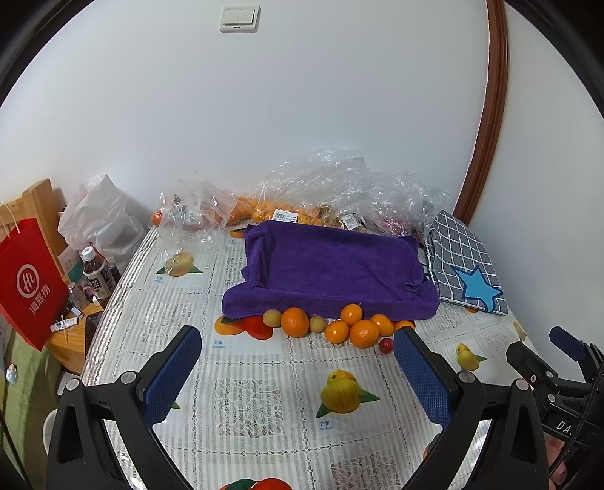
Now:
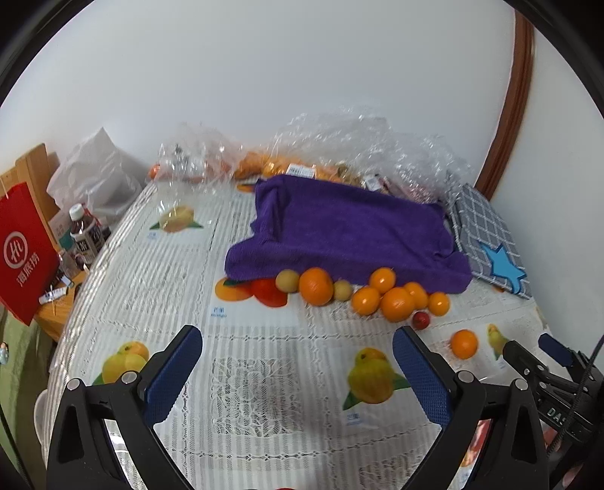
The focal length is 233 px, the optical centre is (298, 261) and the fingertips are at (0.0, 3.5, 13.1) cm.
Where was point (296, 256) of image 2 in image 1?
[279, 298]
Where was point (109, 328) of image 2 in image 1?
[129, 356]
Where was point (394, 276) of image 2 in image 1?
[361, 311]
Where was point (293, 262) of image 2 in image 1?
[276, 303]
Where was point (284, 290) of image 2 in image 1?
[270, 326]
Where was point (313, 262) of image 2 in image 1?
[293, 302]
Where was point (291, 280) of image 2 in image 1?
[275, 318]
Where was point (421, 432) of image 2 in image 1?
[386, 437]
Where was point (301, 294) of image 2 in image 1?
[283, 328]
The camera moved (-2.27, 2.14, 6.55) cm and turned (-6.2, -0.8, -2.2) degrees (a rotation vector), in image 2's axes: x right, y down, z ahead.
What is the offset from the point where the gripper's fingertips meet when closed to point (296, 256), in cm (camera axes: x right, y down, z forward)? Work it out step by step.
In image 1: (279, 298)
Lens distortion: small
Corrected for the turn = (279, 298) rotated by (6.2, 0.8, 2.2) degrees = (282, 272)
Parallax in y = 272 - 256 = 16 px
Pixels from centre = 272 - 261 = 11 px
Depth = (focal length * move down - pixels from centre * move ahead) / parallax = (233 * 2.14 - 11 * 6.55) / 16 = (498.62 - 72.05) / 16 = 426.57 / 16 = 26.7 cm
Right of the camera = (x - centre x) * depth / focal length = (296 - 298) * 26.7 / 233 = -0.2 cm
Down from the camera = (y - centre y) * depth / focal length = (256 - 261) * 26.7 / 233 = -0.6 cm
From the fingertips = (right, down, depth) - fingertips = (-0.2, -0.6, 26.7) - (0.0, 3.5, 13.1) = (-0.2, -4.1, 13.6) cm
Between the fingers? no
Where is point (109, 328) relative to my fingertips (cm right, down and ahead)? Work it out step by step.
In image 1: (129, 356)
Lens distortion: significant, but it mostly cancels in the depth
Corrected for the turn = (129, 356) rotated by (6.2, 0.8, 2.2) degrees = (137, 321)
Parallax in x = 137 - 109 = 28 px
Pixels from centre = 137 - 298 = -161 px
Depth = (focal length * move right - pixels from centre * move ahead) / parallax = (233 * (-2.27) - (-161) * 6.55) / 28 = (-528.91 - (-1054.55)) / 28 = 525.64 / 28 = 18.8 cm
Right of the camera ≈ -21.1 cm
Down from the camera ≈ 7.5 cm
From the fingertips = (right, down, depth) - fingertips = (-21.1, 7.5, 18.8) - (0.0, 3.5, 13.1) = (-21.1, 4.0, 5.7) cm
Between the fingers? no
